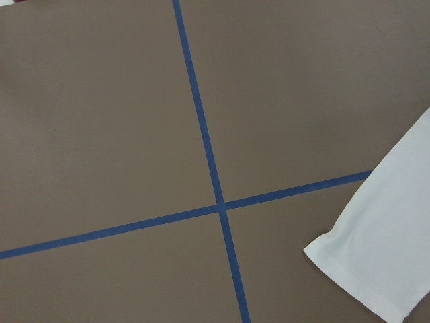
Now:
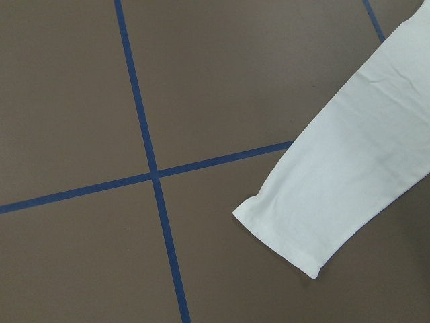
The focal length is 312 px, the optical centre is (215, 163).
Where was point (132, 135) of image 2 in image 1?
[198, 165]
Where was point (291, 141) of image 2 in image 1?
[369, 172]
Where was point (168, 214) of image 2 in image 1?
[236, 250]
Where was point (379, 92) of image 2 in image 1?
out of view
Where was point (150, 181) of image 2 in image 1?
[217, 213]
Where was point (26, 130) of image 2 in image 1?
[98, 161]
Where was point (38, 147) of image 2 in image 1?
[109, 178]
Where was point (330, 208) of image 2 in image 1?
[415, 249]
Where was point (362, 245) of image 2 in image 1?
out of view
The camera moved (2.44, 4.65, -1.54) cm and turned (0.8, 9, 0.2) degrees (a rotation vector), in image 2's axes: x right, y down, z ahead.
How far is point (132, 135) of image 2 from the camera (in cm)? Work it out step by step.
Match in image 1: (198, 165)
Lens distortion: small
With the camera's turn undone = (198, 165) rotated by (-0.8, -9, -0.2) degrees = (148, 170)
Parallax in y = 170 - 135 = 35 px
Pixels from centre = 170 - 163 = 7 px
Depth = (focal length * move down - pixels from centre * move ahead) / parallax = (312 * 4.65 - 7 * (-1.54)) / 35 = (1450.8 - (-10.78)) / 35 = 1461.58 / 35 = 41.8 cm
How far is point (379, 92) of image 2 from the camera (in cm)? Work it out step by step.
Match in image 1: out of view, so can't triangulate
Depth by eye: about 47.8 cm
